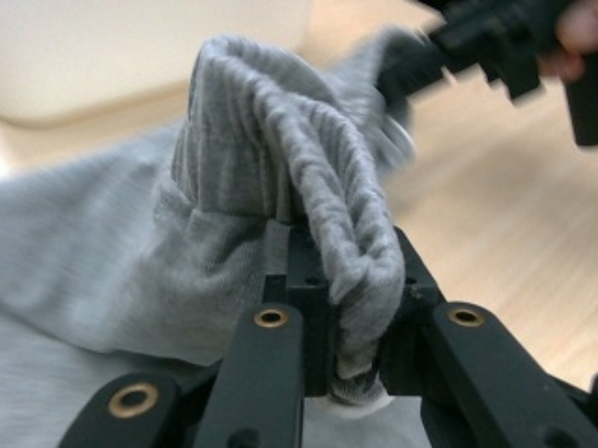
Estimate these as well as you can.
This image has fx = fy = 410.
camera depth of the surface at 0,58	0.230 meters
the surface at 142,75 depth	0.284 meters
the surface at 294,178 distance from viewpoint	0.092 meters
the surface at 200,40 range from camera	0.293 meters
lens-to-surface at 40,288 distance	0.168 meters
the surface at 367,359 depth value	0.083 meters
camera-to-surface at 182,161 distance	0.128 meters
